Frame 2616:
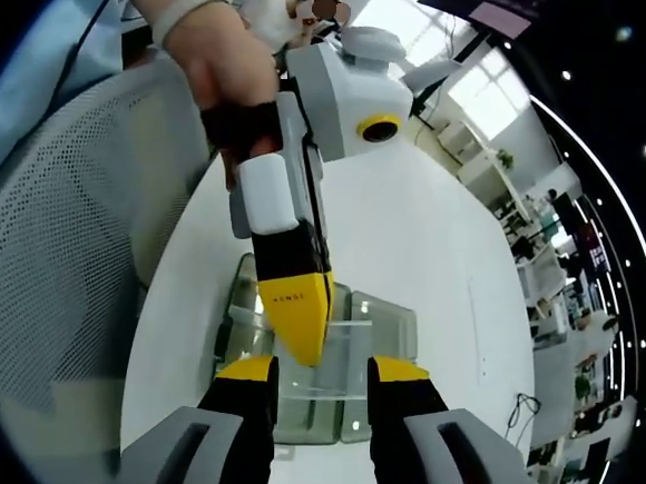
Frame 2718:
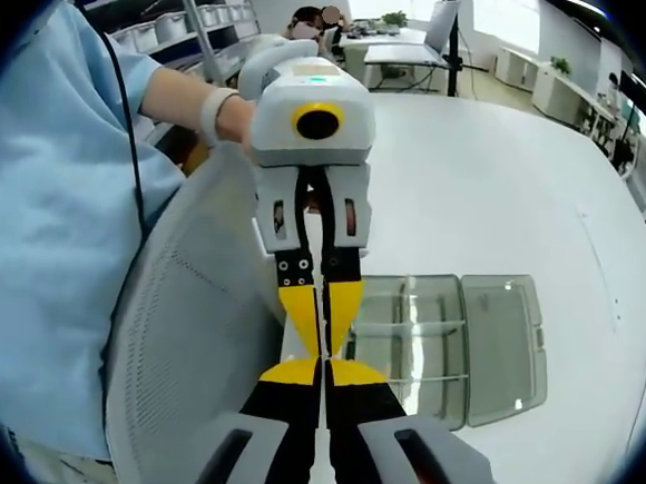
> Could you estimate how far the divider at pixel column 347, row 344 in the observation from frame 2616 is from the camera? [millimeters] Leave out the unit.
212
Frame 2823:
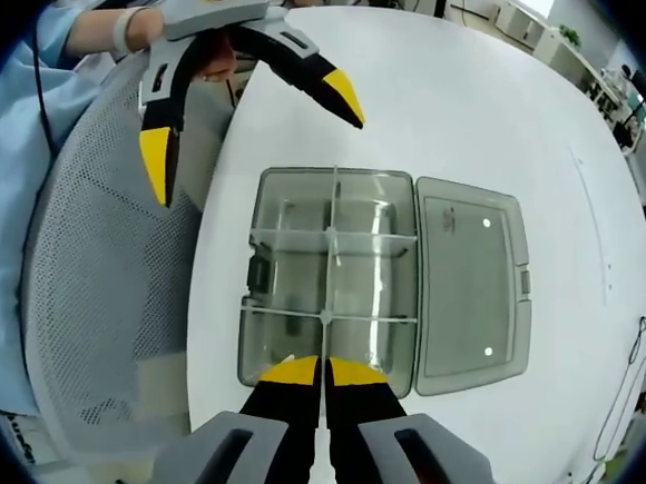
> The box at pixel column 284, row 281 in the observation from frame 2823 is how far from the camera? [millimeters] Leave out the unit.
195
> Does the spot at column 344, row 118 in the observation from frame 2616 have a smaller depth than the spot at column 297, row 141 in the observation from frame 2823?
Yes.
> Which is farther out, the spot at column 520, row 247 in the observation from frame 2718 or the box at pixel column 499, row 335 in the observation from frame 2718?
spot at column 520, row 247 in the observation from frame 2718
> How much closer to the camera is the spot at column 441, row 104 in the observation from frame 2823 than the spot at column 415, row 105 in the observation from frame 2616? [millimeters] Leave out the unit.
529
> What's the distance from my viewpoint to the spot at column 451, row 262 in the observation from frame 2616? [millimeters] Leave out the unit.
475
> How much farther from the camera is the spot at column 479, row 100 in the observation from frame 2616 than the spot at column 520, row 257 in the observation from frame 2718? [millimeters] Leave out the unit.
3101
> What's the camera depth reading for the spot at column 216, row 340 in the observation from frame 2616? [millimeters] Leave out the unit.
161
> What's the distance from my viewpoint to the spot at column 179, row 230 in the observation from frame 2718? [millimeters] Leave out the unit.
219
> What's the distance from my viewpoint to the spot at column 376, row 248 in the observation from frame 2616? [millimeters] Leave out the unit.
363
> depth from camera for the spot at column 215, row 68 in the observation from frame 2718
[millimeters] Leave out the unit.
1477
